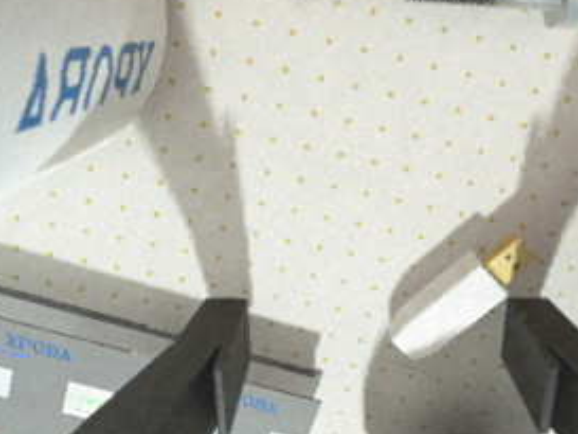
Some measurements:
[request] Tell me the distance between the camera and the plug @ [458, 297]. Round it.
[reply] 14 centimetres.
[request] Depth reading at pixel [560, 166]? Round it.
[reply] 13 centimetres.
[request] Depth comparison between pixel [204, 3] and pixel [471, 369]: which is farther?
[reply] Pixel [471, 369].
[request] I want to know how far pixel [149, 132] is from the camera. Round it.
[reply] 14 centimetres.
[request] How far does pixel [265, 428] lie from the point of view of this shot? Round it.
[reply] 15 centimetres.
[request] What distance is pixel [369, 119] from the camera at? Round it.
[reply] 13 centimetres.
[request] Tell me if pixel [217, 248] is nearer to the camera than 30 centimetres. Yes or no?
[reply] Yes.
